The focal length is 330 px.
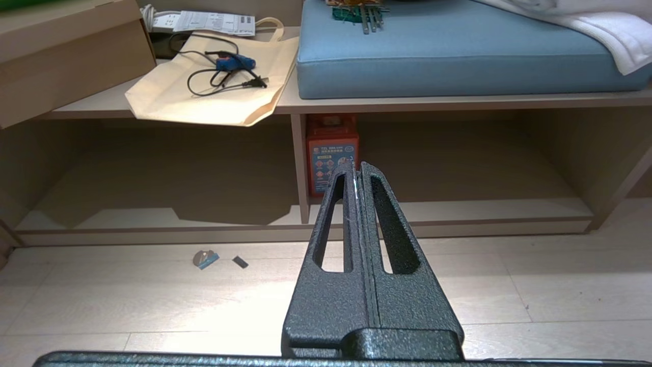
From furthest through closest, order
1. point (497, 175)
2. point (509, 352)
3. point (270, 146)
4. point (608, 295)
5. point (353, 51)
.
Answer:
point (270, 146) > point (497, 175) > point (608, 295) > point (509, 352) > point (353, 51)

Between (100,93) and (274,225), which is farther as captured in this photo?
(274,225)

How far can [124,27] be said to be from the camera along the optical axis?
696mm

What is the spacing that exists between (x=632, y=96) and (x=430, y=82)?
412 millimetres

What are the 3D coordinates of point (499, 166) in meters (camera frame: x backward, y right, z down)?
(-1.035, 0.539, -0.058)

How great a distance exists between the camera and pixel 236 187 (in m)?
0.984

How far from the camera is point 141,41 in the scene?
0.735 metres

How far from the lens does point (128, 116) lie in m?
0.653

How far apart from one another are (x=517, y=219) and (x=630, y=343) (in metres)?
0.338

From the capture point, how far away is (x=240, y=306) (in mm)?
790

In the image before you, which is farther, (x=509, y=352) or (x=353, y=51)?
(x=509, y=352)

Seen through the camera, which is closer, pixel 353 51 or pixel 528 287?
pixel 353 51

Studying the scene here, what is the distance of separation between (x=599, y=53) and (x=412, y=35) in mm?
353

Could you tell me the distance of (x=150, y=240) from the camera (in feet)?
2.996

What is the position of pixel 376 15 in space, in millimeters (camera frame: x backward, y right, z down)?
(-733, 107, -377)

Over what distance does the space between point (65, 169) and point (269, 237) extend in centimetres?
72.5

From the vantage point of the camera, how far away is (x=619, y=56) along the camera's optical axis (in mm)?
620

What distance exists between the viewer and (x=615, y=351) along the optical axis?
0.703 meters

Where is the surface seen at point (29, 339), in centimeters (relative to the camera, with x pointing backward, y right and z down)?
(-74.0, -67.3, 34.9)

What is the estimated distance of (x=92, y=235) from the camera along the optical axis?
892mm

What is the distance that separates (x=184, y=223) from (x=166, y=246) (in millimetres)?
99

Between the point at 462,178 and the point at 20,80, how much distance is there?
1.058m

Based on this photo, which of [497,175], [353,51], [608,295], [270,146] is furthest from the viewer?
[270,146]
